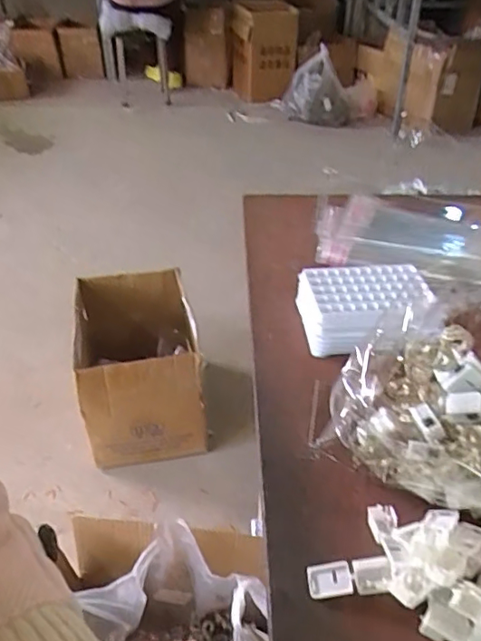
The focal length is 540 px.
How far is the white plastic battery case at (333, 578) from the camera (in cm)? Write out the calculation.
Endpoints: (307, 584), (352, 576)
Physical size ≈ 3.0 cm
Size in the image = √((352 - 307)² + (584 - 576)²) = 46 px
Distance from the camera = focal length · physical size / size in the image = 540 · 3.0 / 46 = 35.2 cm
